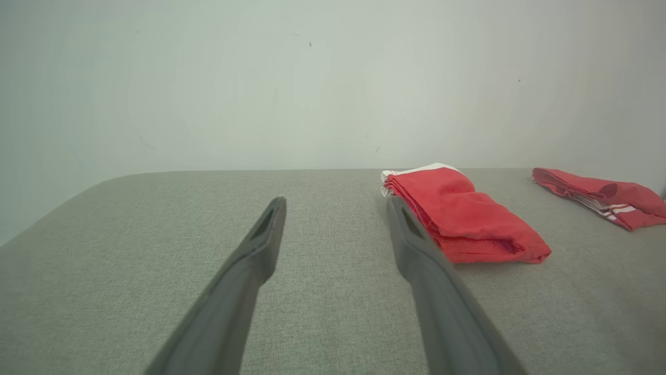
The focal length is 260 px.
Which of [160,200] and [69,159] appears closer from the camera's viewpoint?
[160,200]

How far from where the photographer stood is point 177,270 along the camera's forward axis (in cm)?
26.3

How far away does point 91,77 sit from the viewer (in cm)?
53.9

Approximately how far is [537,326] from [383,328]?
0.153 m

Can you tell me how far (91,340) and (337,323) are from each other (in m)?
0.211

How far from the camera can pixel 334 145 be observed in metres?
0.689

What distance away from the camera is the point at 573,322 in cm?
23.8

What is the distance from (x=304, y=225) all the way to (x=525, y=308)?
0.261m

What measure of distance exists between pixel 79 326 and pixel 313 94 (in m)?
0.583

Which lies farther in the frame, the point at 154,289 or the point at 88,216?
the point at 88,216

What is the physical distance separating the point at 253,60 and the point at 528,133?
0.813m

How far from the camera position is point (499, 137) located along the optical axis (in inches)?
29.39

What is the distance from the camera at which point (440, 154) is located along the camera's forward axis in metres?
0.745

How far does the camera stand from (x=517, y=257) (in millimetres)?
264

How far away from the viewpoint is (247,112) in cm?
62.1

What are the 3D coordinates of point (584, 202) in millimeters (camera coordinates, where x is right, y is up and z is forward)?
(451, -10, 432)

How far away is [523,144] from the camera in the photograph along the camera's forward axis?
76.8cm

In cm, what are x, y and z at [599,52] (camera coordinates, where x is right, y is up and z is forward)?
(75.8, 41.4, 66.6)

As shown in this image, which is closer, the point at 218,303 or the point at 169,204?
the point at 218,303

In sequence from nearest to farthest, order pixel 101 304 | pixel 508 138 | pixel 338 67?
pixel 101 304
pixel 338 67
pixel 508 138

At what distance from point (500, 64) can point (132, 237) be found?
873 mm

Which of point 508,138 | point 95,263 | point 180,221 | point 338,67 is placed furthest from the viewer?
point 508,138

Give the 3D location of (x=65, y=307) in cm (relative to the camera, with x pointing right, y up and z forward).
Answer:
(-25.3, -10.4, 22.0)
